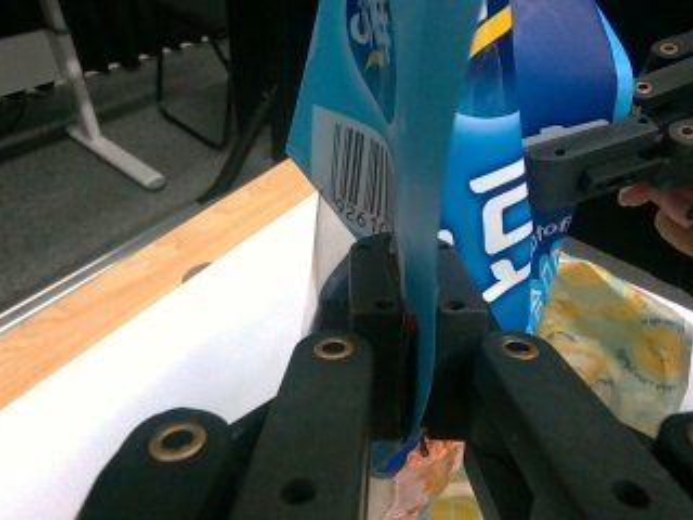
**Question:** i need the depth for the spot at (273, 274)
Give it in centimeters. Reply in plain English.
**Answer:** As far as I can tell, the spot at (273, 274) is 45.7cm from the camera.

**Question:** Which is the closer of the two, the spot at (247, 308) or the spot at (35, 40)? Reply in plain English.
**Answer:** Between the spot at (35, 40) and the spot at (247, 308), the nearer to the camera turns out to be the spot at (247, 308).

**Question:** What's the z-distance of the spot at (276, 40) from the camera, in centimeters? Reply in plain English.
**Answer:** Seen from the camera, the spot at (276, 40) lies at a depth of 135.4cm.

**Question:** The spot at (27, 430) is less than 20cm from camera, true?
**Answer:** No

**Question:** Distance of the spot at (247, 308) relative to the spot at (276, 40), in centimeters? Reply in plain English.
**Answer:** The Euclidean distance from the spot at (276, 40) to the spot at (247, 308) measures 115.5cm.

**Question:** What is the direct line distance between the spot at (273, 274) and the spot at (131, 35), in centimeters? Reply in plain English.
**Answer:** The distance separating the spot at (273, 274) and the spot at (131, 35) is roughly 210.2cm.

